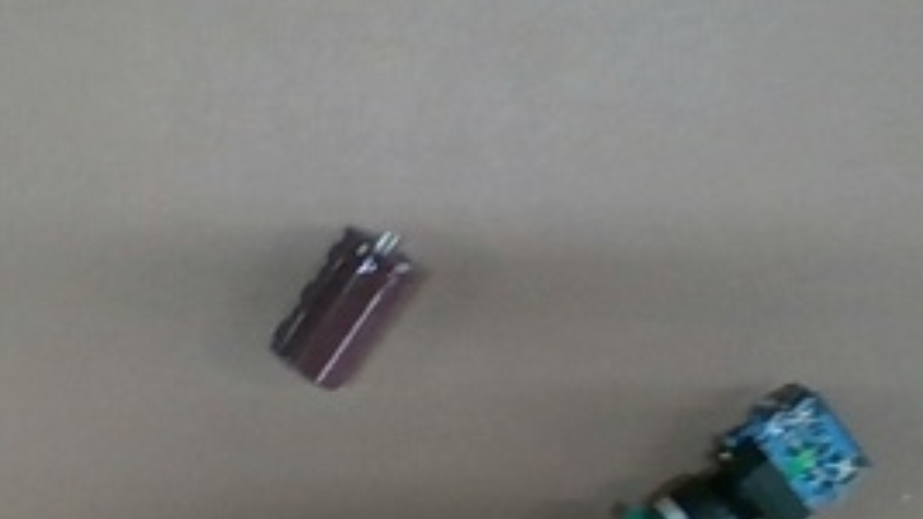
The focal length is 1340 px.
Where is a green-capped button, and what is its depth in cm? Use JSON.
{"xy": [734, 489], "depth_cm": 46.1}
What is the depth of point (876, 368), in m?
0.47
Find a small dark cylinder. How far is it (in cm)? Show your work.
Pixel: (347, 313)
Endpoints: (299, 376), (395, 236)
Span in the image = √((395 − 299)² + (376 − 236)²) = 170 px
Real span ≈ 5.8 cm
Distance = focal length × real span / span in the image = 1340 × 5.8 / 170 = 45.7 cm
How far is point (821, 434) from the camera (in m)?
0.45
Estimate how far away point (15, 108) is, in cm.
47.5
